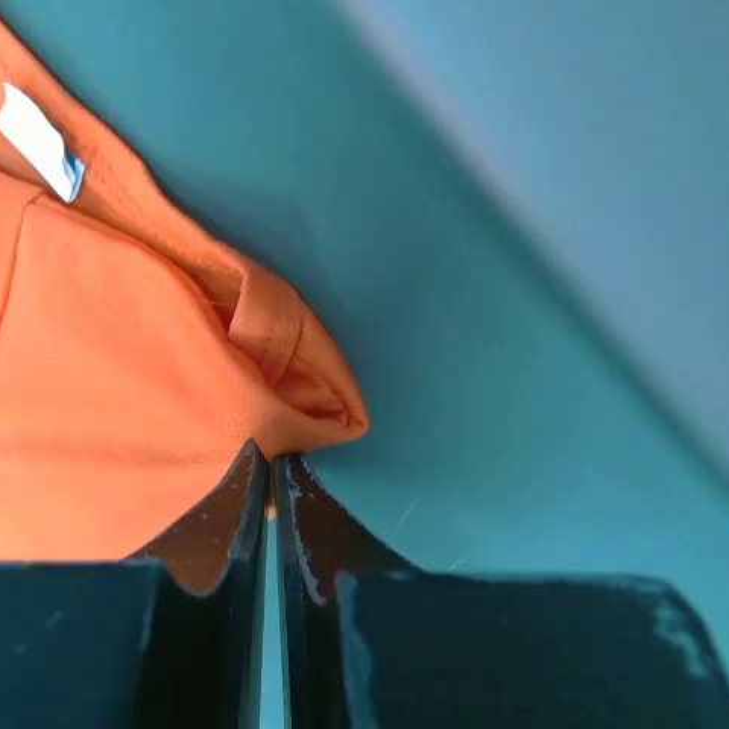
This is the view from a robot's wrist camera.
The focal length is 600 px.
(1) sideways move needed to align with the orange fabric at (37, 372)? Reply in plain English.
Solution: Best guess: 6.6 cm left.
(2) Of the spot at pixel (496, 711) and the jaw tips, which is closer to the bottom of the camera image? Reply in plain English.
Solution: The spot at pixel (496, 711) is closer to the bottom edge than the jaw tips.
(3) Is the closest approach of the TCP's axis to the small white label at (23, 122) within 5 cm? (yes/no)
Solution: No.
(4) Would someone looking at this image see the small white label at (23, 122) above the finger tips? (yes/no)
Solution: Yes.
